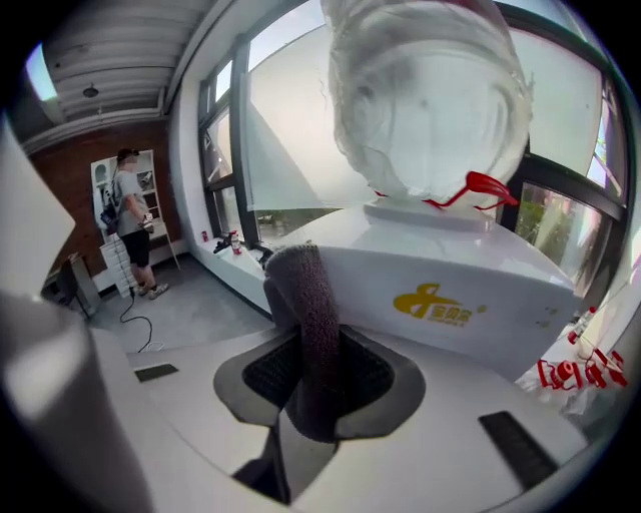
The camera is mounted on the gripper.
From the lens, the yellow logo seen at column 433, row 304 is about 9.2 centimetres away.
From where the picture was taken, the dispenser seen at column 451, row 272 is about 8.0 centimetres away.
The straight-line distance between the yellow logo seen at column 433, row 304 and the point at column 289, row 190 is 106.8 centimetres.
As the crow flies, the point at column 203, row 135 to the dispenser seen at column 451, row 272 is 250.5 centimetres.
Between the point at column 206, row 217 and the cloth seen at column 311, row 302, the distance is 232.4 centimetres.
